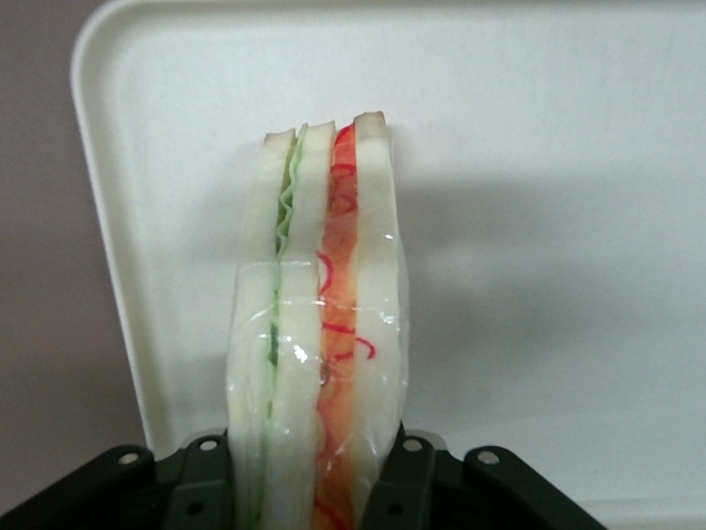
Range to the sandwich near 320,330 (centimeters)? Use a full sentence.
In camera coordinates, the sandwich near 320,330 has a depth of 10.2 centimeters.

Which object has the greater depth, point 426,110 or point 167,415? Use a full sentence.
Of point 426,110 and point 167,415, the more remote from the camera is point 167,415.

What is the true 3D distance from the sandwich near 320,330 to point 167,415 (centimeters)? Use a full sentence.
Measured in 3D, the distance from the sandwich near 320,330 to point 167,415 is 15.4 centimeters.

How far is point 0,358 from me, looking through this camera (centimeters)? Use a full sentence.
From the look of it, point 0,358 is 20.9 centimeters from the camera.

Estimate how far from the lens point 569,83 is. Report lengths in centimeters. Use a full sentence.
Relative to the camera, point 569,83 sits at a depth of 17.2 centimeters.

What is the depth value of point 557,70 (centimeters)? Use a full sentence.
The range from the camera to point 557,70 is 17.0 centimeters.

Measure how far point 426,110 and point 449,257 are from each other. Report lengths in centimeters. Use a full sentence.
Between point 426,110 and point 449,257, the distance is 6.3 centimeters.

